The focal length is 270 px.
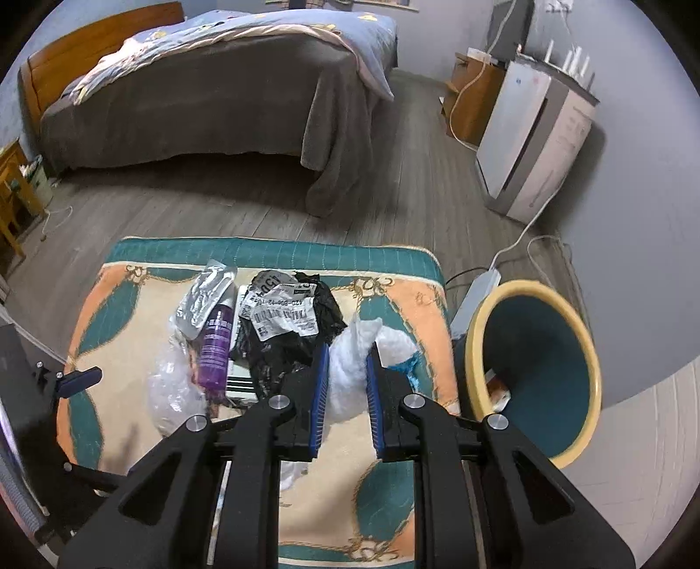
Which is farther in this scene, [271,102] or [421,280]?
[271,102]

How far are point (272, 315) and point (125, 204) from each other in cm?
92.9

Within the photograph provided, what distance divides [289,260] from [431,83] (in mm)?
3003

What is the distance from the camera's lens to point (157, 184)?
76.6cm

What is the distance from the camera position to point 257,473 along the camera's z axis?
0.156 feet

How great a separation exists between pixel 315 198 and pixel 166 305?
51.9 cm

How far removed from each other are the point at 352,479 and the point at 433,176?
3.322 ft

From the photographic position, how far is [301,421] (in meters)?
0.071

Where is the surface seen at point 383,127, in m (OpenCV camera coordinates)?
(0.181, -0.789, 1.166)

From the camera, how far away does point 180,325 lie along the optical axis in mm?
267

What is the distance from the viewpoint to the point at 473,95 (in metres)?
1.003

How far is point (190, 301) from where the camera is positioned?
0.899ft

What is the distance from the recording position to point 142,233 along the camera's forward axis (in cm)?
63.7

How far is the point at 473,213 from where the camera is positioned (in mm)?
837

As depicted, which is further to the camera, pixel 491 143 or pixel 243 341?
pixel 491 143

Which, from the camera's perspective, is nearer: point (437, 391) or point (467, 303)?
point (437, 391)

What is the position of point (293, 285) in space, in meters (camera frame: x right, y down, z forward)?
(-0.052, -0.001, 0.259)

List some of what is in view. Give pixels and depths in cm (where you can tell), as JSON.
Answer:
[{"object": "rug", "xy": [394, 302], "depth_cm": 31.3}, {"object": "yellow-rimmed bin", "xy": [582, 346]}]
